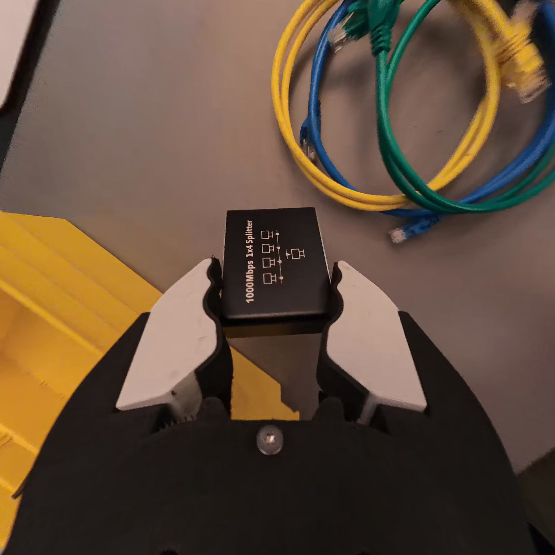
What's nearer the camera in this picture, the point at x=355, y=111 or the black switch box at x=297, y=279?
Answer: The black switch box at x=297, y=279
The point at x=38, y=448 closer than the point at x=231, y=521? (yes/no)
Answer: No
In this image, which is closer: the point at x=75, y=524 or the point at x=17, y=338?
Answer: The point at x=75, y=524
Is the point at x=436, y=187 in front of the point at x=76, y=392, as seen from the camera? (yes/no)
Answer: No
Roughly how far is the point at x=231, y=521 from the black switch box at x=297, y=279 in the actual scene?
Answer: About 10.1 centimetres
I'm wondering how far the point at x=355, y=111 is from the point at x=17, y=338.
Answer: About 40.7 centimetres
